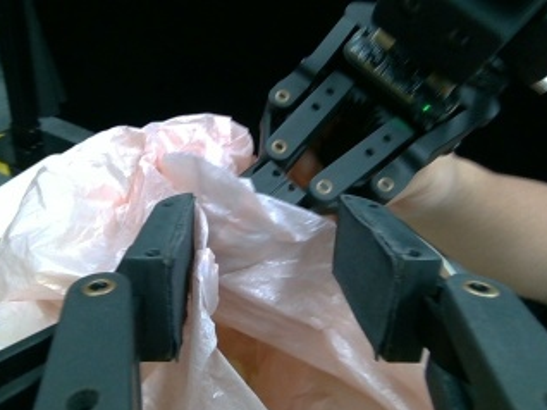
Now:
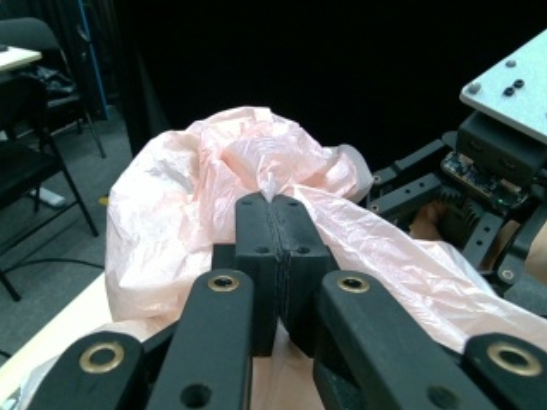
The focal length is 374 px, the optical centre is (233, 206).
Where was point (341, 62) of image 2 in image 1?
[254, 29]
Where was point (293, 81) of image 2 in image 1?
[202, 42]
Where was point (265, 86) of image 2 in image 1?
[172, 44]
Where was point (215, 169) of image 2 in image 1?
moved
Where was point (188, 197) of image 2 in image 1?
moved
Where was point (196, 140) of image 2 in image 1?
moved
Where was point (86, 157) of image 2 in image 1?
out of view
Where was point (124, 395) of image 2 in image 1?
on the gripper
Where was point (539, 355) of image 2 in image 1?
on the gripper
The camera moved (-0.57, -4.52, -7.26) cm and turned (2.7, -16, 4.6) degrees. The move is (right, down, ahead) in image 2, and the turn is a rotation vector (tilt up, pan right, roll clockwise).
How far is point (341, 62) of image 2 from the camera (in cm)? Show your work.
Same point in image 1: (254, 29)
Lens distortion: small
Without the rotation = (254, 29) rotated by (-2.7, 16, -4.6) degrees = (347, 36)
Parallax in y = 36 − 62 = -26 px
Pixels from centre = 36 − 206 = -170 px
Depth = (focal length × move down − pixels from centre × move ahead) / parallax = (374 × (-4.52) − (-170) × (-7.26)) / (-26) = (-1690.48 − 1234.2) / (-26) = -2924.68 / (-26) = 112.5 cm
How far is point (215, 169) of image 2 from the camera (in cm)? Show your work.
Same point in image 1: it moved, so can't triangulate
Depth ≈ 13.3 cm
